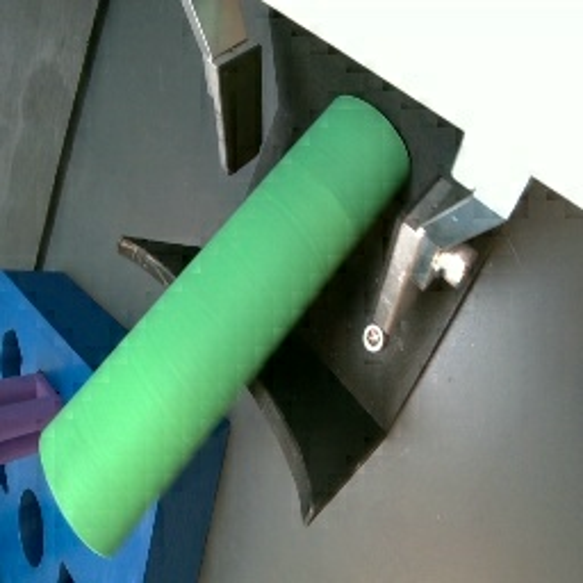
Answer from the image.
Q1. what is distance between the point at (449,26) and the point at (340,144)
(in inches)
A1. 2.9 inches

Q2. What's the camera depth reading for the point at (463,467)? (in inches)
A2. 6.0 inches

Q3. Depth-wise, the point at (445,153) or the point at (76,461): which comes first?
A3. The point at (76,461)

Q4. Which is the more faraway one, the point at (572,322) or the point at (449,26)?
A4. The point at (572,322)

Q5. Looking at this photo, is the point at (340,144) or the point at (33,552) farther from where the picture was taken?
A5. The point at (33,552)

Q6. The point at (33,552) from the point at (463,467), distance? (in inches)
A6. 12.3 inches

